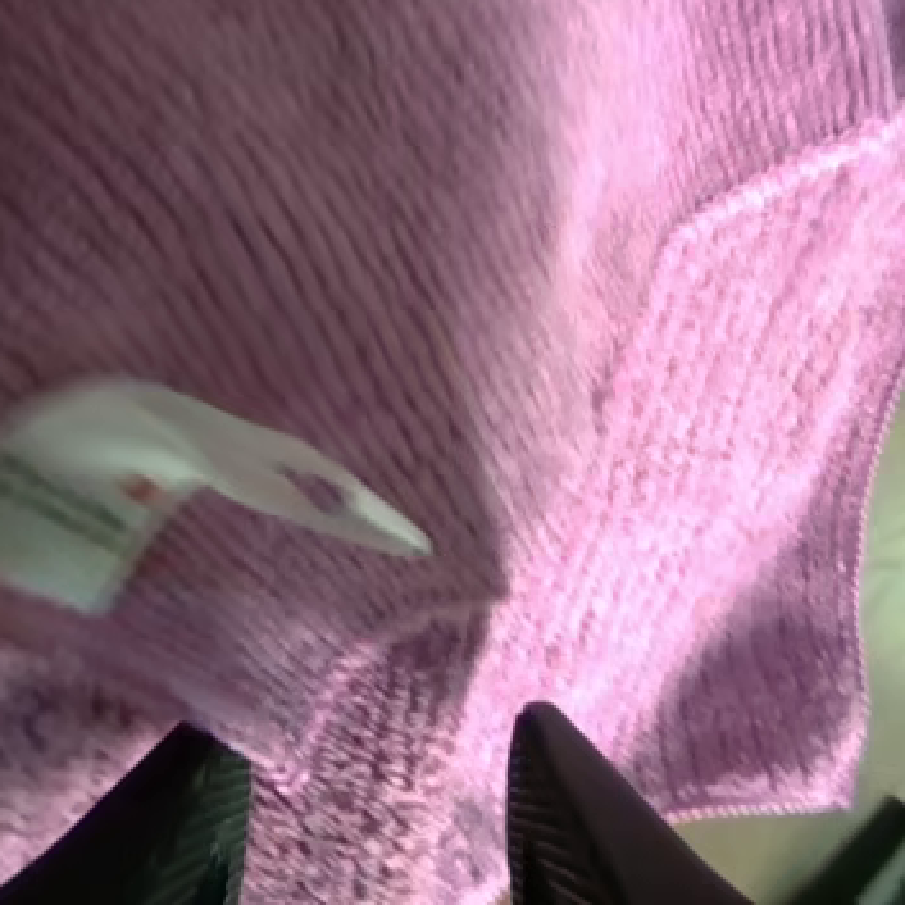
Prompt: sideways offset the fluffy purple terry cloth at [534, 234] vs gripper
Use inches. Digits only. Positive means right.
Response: 0.8

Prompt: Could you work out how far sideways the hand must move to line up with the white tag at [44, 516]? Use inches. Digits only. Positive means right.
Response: -1.2

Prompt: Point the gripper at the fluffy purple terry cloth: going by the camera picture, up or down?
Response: up

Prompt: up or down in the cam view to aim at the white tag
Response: up

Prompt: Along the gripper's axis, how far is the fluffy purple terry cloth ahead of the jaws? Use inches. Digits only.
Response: 1.0

